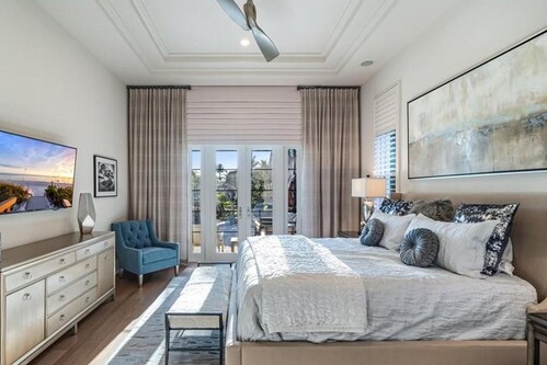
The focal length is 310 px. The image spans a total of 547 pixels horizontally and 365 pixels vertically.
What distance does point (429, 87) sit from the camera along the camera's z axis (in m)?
3.53

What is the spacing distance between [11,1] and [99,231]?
249 cm

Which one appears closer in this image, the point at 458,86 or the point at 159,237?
the point at 458,86

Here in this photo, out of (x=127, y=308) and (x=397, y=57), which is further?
(x=397, y=57)

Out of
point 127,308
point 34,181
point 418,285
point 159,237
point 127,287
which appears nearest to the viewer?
point 418,285

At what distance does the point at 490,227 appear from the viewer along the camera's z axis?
2.32 metres

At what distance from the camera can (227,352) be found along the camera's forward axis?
193 centimetres

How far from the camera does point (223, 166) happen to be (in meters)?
5.38

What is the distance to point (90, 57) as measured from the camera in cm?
375

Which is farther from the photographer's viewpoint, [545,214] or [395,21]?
[395,21]

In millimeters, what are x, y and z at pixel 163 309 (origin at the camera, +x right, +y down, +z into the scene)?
(-1226, 1408, 3321)

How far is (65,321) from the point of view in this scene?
2.52 m

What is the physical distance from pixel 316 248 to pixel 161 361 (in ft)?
5.34

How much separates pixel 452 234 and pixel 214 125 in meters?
3.83

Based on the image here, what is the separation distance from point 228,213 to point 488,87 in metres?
3.95

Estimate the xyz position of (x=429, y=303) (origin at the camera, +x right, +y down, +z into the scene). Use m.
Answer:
(0.98, 0.77, 2.08)

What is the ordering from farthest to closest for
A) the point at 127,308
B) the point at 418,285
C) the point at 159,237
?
the point at 159,237
the point at 127,308
the point at 418,285

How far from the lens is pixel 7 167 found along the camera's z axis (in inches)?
89.9

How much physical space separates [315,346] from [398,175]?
9.24ft

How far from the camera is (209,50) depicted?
4093mm

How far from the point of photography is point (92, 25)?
3.13 meters

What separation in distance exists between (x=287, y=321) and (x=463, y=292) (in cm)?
114

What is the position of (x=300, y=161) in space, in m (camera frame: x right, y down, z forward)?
(0.44, -0.36, 5.33)
